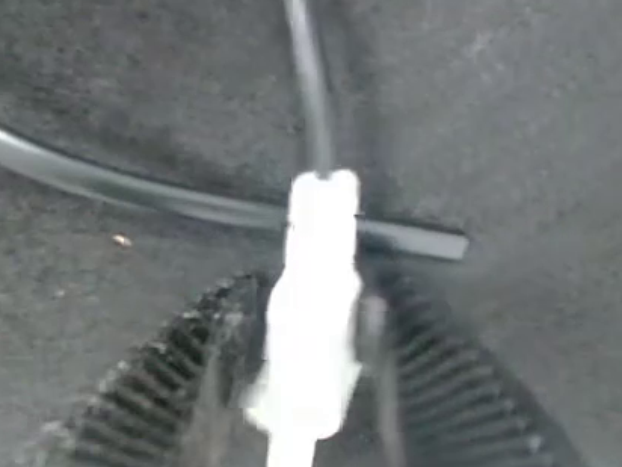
> From where this photo was taken, how far away is the slim white two-prong plug seen at (313, 319), in centimeters?
11
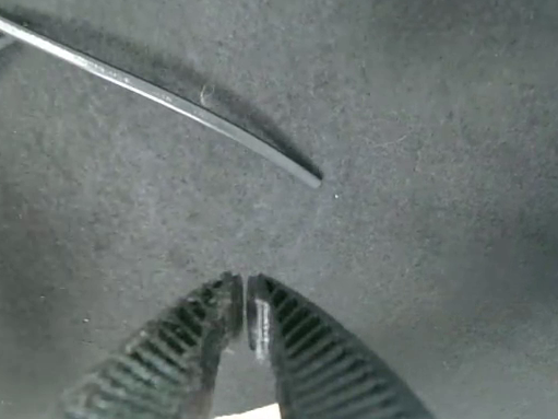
> From where this photo was taken, how far away is the black cloth seen at (425, 128), in centimeters?
17
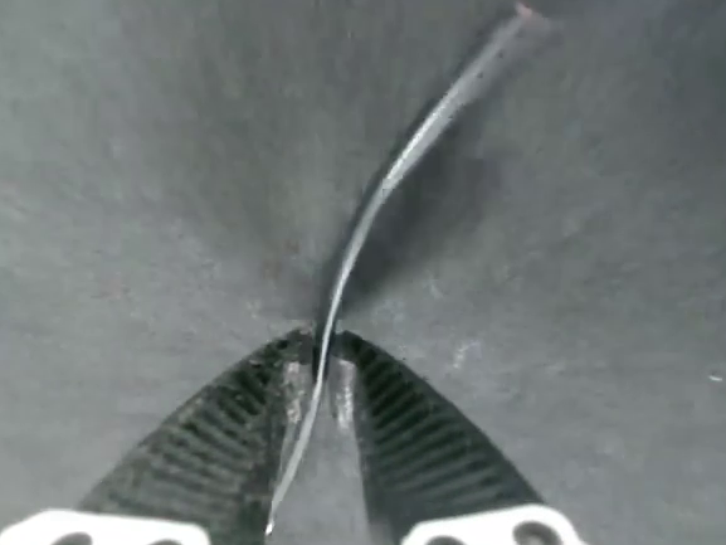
> From where this photo was taken, how far away is point (631, 453), in centimeters?
15
